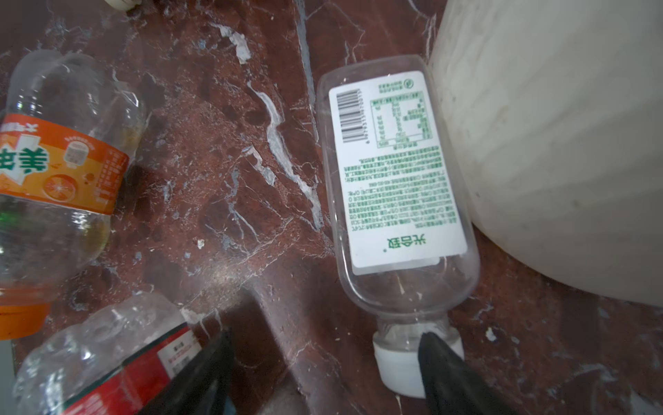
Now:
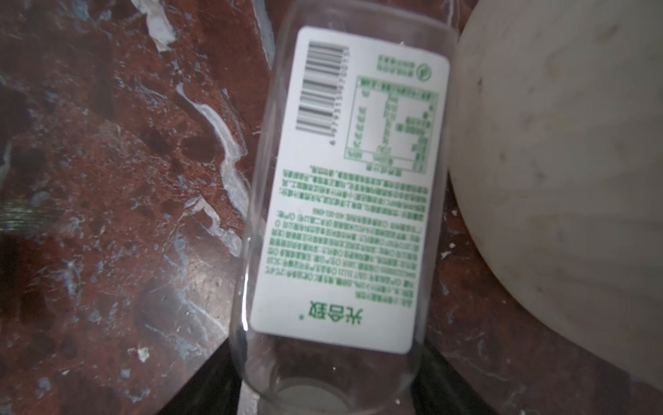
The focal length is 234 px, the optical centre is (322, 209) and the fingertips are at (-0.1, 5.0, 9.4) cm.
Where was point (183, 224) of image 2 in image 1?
[239, 162]
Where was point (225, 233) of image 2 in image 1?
[264, 169]
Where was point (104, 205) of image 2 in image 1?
[194, 149]
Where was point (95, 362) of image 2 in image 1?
[171, 245]
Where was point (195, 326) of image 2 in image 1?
[236, 228]
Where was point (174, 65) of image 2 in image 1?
[248, 71]
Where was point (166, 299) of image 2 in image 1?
[221, 208]
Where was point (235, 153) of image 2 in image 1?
[277, 121]
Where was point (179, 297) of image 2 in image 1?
[229, 208]
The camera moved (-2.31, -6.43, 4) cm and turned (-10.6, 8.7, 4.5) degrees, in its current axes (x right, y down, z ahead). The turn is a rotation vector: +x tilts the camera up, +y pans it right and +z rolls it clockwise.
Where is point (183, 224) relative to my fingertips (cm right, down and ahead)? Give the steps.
Match in image 1: (239, 162)
Lens distortion: small
With the camera's turn undone = (239, 162) rotated by (10.6, -8.7, -4.5) degrees = (184, 119)
Disparity in y = 119 - 224 = -105 px
Pixels from centre = 119 - 209 = -90 px
Depth = (focal length * move down - pixels from centre * move ahead) / disparity = (234 * (-6.43) - (-90) * 4) / (-105) = (-1504.62 - (-360)) / (-105) = -1144.62 / (-105) = 10.9 cm
Right of the camera = (x - centre x) * depth / focal length = (183 - 322) * 10.9 / 234 = -6.5 cm
Down from the camera = (y - centre y) * depth / focal length = (224 - 209) * 10.9 / 234 = 0.7 cm
Offset = (right, down, depth) - fingertips = (-6.5, 0.7, 10.9) - (-0.1, 5.0, 9.4) = (-6.4, -4.3, 1.5) cm
Is that point where the fingertips would close? no
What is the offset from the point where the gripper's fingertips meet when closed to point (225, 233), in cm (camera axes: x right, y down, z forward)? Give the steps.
Match in image 1: (264, 169)
Lens distortion: small
With the camera's turn undone = (264, 169) rotated by (10.6, -8.7, -4.5) degrees = (215, 126)
Disparity in y = 126 - 233 = -107 px
Pixels from centre = 126 - 209 = -83 px
Depth = (focal length * move down - pixels from centre * move ahead) / disparity = (234 * (-6.43) - (-83) * 4) / (-107) = (-1504.62 - (-332)) / (-107) = -1172.62 / (-107) = 11.0 cm
Right of the camera = (x - centre x) * depth / focal length = (225 - 322) * 11.0 / 234 = -4.6 cm
Down from the camera = (y - centre y) * depth / focal length = (233 - 209) * 11.0 / 234 = 1.1 cm
Offset = (right, down, depth) - fingertips = (-4.6, 1.1, 11.0) - (-0.1, 5.0, 9.4) = (-4.5, -3.9, 1.6) cm
Is that point where the fingertips would close? no
